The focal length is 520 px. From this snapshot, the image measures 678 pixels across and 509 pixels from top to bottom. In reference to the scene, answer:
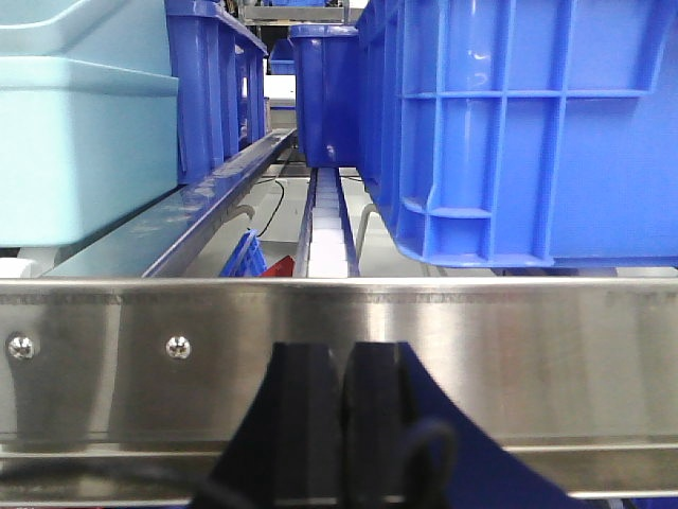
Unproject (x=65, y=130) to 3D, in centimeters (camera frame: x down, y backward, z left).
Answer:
(-5.6, -28.1, 14.5)

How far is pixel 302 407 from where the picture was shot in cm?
8.7

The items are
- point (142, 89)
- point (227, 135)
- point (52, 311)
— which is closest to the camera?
point (52, 311)

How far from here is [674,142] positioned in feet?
0.82

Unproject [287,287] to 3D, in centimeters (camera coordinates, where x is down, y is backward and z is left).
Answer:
(1.9, -19.9, 1.9)

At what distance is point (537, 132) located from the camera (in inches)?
9.59

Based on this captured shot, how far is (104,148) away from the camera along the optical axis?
1.075 feet

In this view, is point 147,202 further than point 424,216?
Yes

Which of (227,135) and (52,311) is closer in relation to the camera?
(52,311)

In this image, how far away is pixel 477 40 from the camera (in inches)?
9.21

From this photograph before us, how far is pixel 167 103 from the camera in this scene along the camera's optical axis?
0.46 m

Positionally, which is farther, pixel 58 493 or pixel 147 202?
pixel 147 202

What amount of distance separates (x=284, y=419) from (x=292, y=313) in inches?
4.55

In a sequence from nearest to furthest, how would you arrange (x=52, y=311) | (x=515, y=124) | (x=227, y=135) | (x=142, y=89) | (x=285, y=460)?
(x=285, y=460) < (x=52, y=311) < (x=515, y=124) < (x=142, y=89) < (x=227, y=135)

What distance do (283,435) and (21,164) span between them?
0.26 m

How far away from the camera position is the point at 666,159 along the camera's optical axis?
0.25 metres

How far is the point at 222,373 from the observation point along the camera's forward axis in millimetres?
200

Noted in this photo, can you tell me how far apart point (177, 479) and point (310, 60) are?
0.54 metres

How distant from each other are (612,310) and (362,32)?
1.370 feet

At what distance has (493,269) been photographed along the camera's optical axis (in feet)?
0.86

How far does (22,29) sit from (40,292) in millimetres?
144

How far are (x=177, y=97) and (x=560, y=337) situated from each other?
404mm

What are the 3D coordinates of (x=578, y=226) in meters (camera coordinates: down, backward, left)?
(-0.005, -0.260, -0.119)
